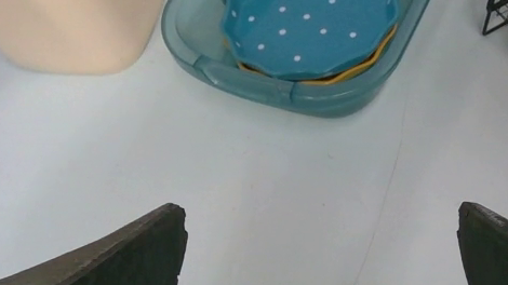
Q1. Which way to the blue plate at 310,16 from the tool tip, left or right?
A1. Left

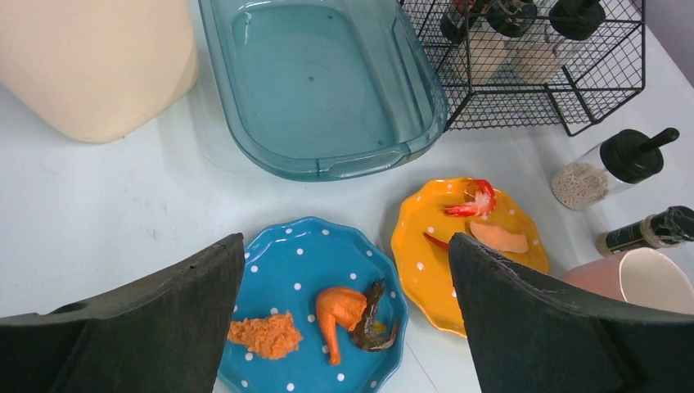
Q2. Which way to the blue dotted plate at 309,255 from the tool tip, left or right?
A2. Left

